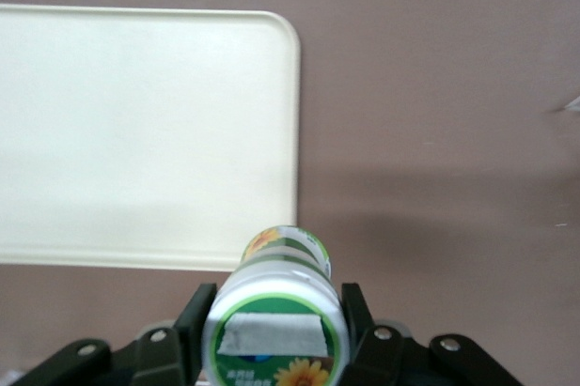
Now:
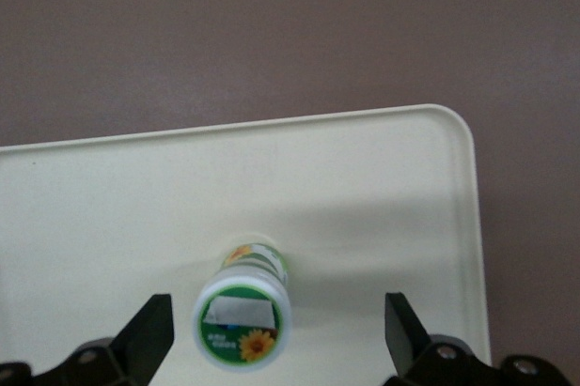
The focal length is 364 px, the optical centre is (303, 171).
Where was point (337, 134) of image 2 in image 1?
[196, 30]
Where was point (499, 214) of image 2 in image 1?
[320, 113]
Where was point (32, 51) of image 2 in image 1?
out of view
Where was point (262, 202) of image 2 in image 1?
[137, 76]
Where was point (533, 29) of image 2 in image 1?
out of view
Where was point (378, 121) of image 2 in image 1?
[230, 23]
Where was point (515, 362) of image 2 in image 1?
on the gripper
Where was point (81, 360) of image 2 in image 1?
on the gripper
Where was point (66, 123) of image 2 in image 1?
out of view
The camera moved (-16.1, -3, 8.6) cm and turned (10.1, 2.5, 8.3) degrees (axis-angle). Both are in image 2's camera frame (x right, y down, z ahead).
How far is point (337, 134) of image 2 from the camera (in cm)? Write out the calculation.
In image 1: (196, 30)
Lens distortion: small
Corrected for the turn = (196, 30) rotated by (-10.1, -2.5, -8.3) degrees = (170, 115)
Shift in x = 170 - 337 = -167 px
Pixels from centre = 170 - 303 = -133 px
Depth = (focal length · move right - pixels from centre · move ahead) / shift = (364 · (-16.1) - (-133) · 8.6) / (-167) = (-5860.4 - (-1143.8)) / (-167) = -4716.6 / (-167) = 28.2 cm
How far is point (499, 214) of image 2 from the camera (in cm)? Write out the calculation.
In image 1: (320, 113)
Lens distortion: small
Corrected for the turn = (320, 113) rotated by (-10.1, -2.5, -8.3) degrees = (300, 177)
Shift in x = 300 - 499 = -199 px
Pixels from centre = 300 - 303 = -3 px
Depth = (focal length · move right - pixels from centre · move ahead) / shift = (364 · (-16.1) - (-3) · 8.6) / (-199) = (-5860.4 - (-25.8)) / (-199) = -5834.6 / (-199) = 29.3 cm
